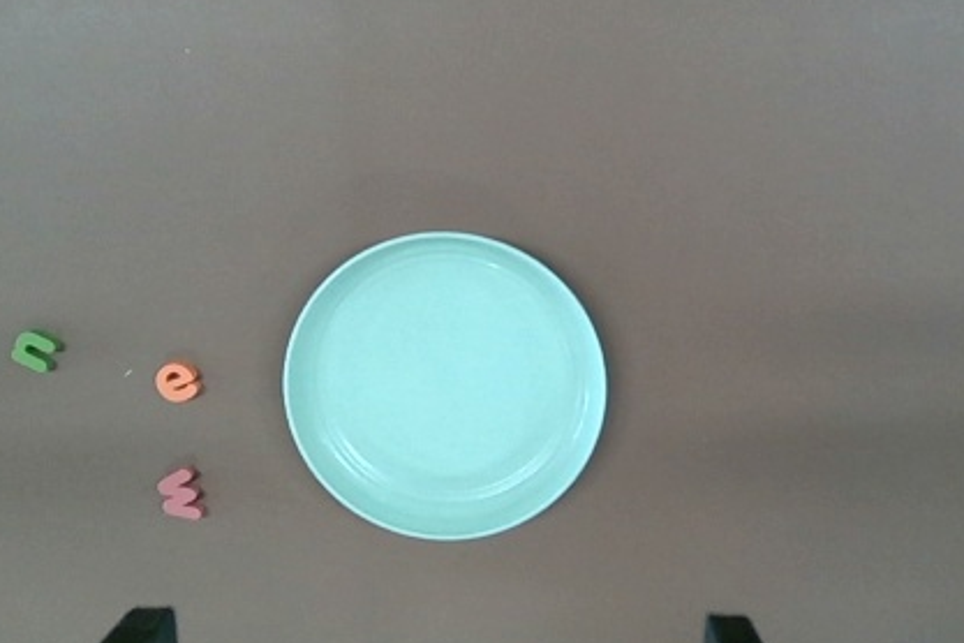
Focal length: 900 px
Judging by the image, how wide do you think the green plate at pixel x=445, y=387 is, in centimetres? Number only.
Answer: 19.9
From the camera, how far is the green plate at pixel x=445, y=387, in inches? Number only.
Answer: 22.5
